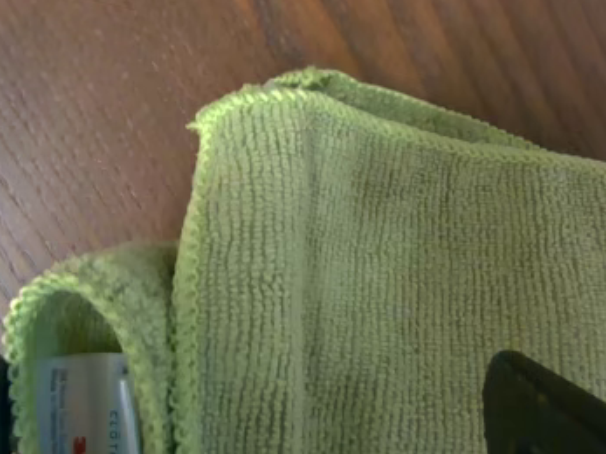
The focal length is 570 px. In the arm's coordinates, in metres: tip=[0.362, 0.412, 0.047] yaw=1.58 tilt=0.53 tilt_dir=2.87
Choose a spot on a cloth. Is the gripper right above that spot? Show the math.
Cloth: pixel (407, 245)
Going straight down, the gripper lands at: (222, 366)
Offset right in the image ≈ 0.050 m
Offset up in the image ≈ 0.025 m
Image right, in the arm's axes = (cos(yaw), sin(yaw)) = (cos(1.58), sin(1.58)) = (-0.009, 1.000)
Image up, in the arm's axes = (-sin(yaw), cos(yaw)) = (-1.000, -0.009)
Move = offset right · image right + offset up · image up = 0.050 · (-0.009, 1.000) + 0.025 · (-1.000, -0.009) = (-0.025, 0.050) m
Target = tip + move = (0.362, 0.412) + (-0.025, 0.050) = (0.337, 0.462) m
Distance to move = √((-0.025)² + 0.050²) = 0.056 m
Lined up (within 0.02 m)? 0.056 ≥ 0.02, so no
